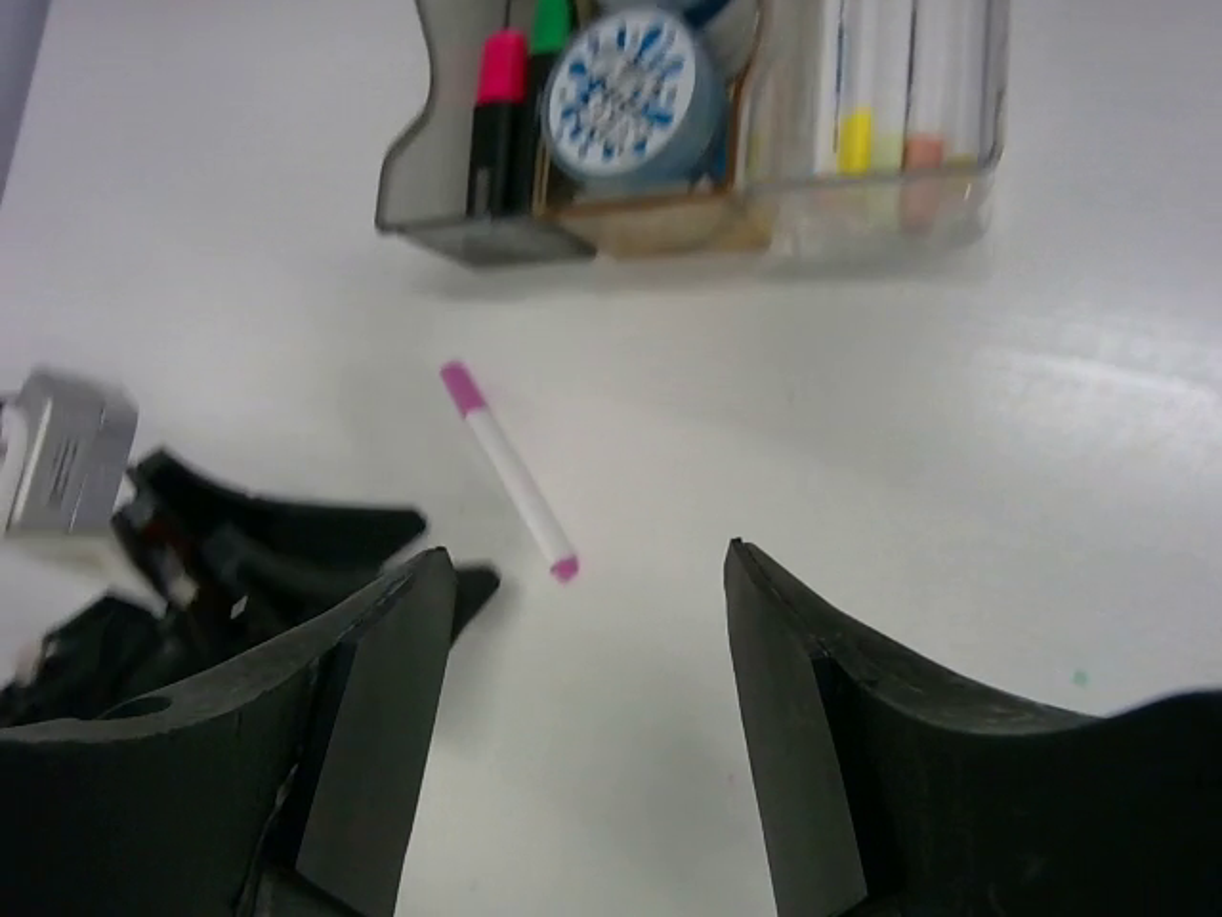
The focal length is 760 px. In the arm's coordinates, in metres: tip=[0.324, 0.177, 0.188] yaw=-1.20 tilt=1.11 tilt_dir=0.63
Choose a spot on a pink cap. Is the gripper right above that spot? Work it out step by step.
Pink cap: pixel (503, 67)
Spot straight below the gripper: (801, 575)
Error right in the picture ≈ -0.120 m
Error up in the picture ≈ 0.242 m
Picture right, in the arm's axes = (cos(yaw), sin(yaw)) = (cos(-1.20), sin(-1.20)) = (0.362, -0.932)
Picture up, in the arm's axes = (-sin(yaw), cos(yaw)) = (0.932, 0.362)
Move = error right × picture right + error up × picture up = -0.120 × (0.362, -0.932) + 0.242 × (0.932, 0.362) = (0.182, 0.199) m
New position = tip + move = (0.324, 0.177) + (0.182, 0.199) = (0.506, 0.376) m
Length of the move = √(0.182² + 0.199²) = 0.270 m
Lined up (within 0.02 m)? 0.270 ≥ 0.02, so no
